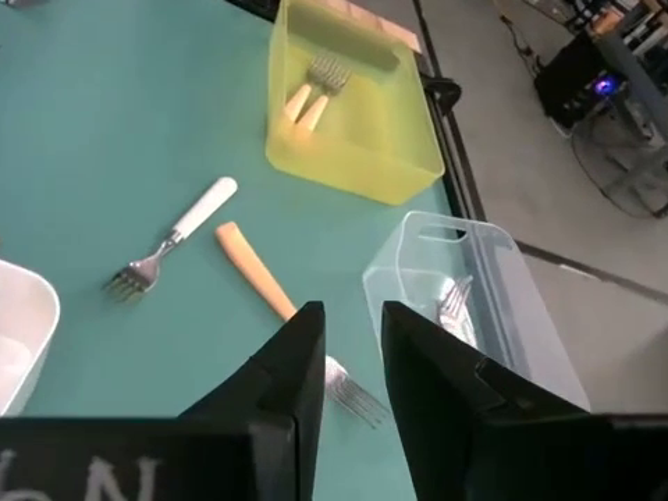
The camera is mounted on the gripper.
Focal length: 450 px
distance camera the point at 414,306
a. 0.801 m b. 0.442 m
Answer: b.
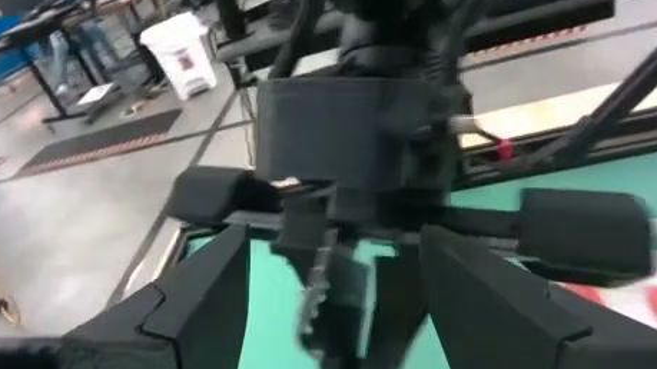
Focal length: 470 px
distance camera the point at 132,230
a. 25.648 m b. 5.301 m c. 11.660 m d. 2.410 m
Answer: d.
